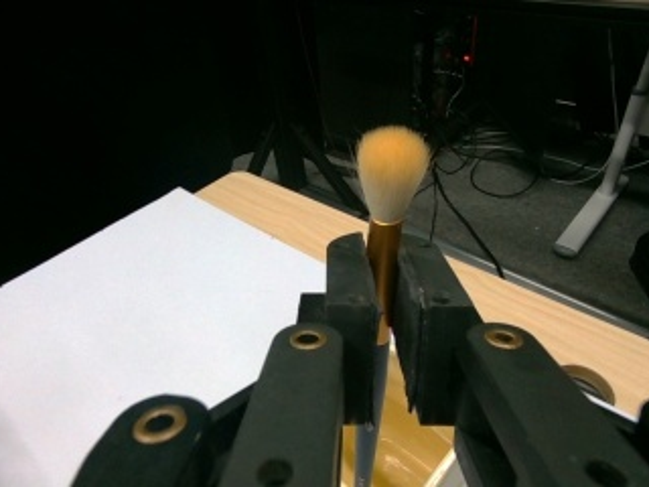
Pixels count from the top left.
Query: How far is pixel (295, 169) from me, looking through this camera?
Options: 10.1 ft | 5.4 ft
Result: 5.4 ft
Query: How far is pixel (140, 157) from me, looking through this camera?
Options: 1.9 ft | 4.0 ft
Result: 4.0 ft
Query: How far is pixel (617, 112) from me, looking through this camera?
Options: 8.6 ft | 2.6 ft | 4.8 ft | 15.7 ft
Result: 4.8 ft
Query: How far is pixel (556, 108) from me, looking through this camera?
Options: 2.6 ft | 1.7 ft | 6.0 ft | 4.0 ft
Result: 6.0 ft
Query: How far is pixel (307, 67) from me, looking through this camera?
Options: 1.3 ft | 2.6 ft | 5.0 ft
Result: 5.0 ft
